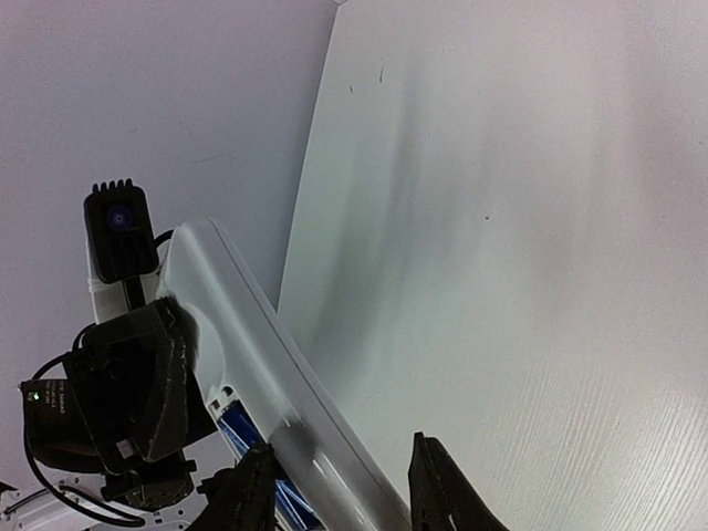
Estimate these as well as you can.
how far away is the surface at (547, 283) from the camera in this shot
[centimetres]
28.0 cm
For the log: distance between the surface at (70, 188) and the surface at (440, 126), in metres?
0.477 m
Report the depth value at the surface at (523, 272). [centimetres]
29.7 cm
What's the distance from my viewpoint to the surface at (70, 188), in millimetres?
415 mm
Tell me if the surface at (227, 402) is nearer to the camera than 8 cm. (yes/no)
no
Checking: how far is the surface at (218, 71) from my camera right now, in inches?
20.5 in
